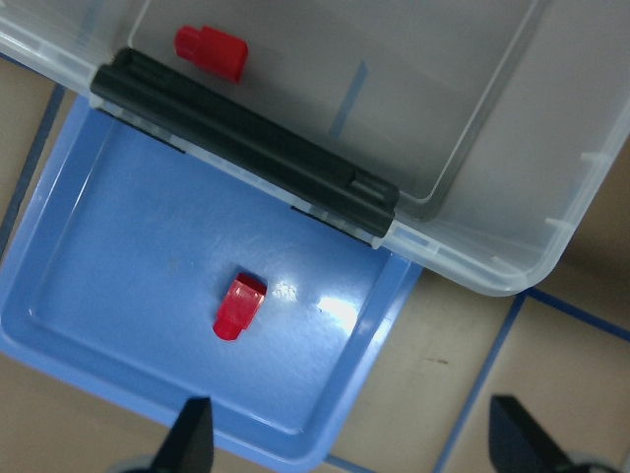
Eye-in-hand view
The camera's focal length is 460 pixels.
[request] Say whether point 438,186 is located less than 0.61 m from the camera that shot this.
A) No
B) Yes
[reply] B
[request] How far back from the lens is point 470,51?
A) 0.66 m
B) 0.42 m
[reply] B
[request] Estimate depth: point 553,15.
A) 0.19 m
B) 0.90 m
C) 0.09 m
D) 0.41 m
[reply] D
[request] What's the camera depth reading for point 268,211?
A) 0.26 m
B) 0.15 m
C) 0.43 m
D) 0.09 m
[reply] C
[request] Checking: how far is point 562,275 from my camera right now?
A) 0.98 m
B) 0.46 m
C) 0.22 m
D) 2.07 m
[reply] B
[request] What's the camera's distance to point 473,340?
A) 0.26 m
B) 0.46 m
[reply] B
